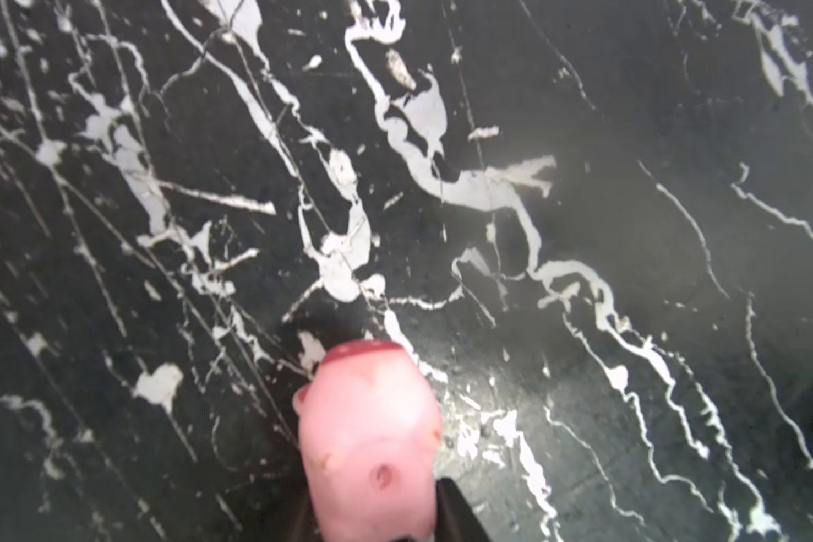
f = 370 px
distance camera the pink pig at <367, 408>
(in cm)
Roughly 7.6 cm from the viewpoint.

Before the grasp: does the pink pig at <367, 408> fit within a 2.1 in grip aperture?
Yes

